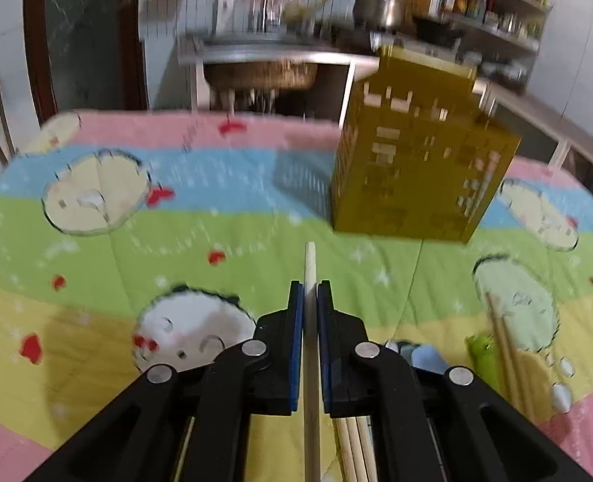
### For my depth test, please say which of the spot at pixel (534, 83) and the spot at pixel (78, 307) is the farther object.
The spot at pixel (534, 83).

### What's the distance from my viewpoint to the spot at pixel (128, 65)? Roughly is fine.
112 cm.

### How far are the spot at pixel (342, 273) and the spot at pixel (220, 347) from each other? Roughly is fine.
11 cm.

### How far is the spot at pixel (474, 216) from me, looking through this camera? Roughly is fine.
27 cm.

